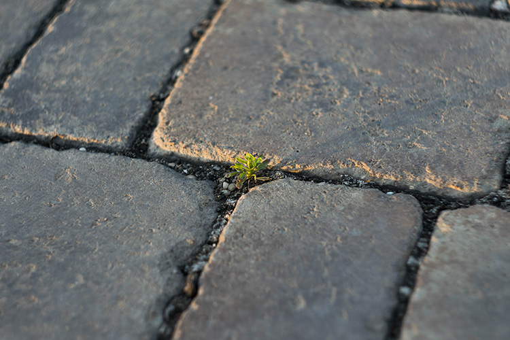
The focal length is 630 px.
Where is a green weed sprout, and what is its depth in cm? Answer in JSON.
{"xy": [248, 169], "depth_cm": 35.2}
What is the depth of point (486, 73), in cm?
40.5
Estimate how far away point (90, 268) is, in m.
0.316
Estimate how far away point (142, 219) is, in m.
0.338
